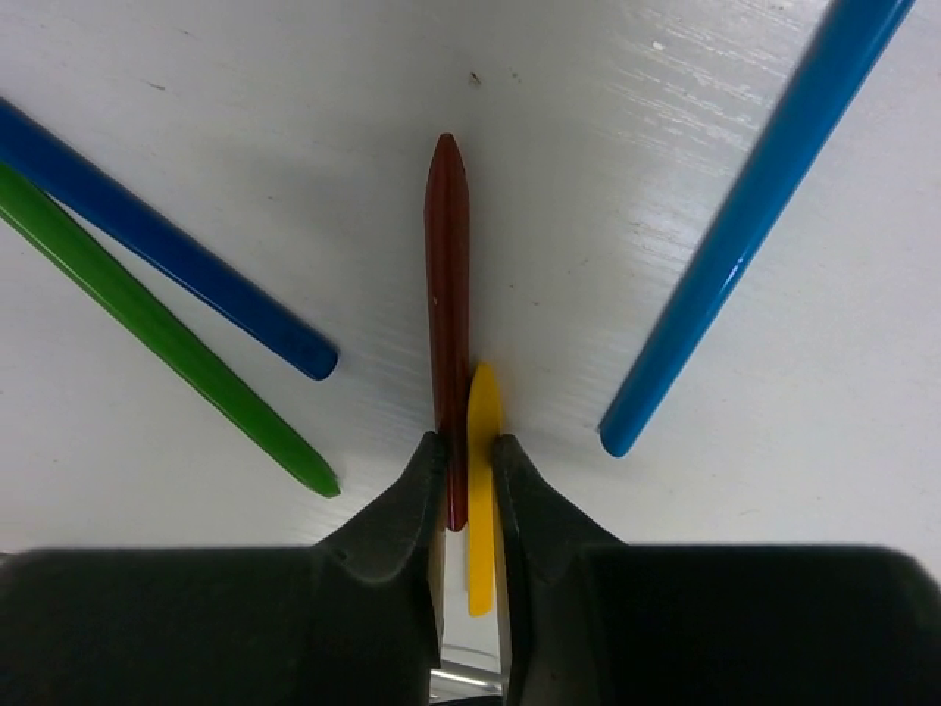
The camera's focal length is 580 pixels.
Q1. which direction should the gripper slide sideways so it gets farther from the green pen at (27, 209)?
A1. Right

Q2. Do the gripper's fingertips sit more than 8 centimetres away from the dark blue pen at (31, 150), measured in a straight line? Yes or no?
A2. Yes

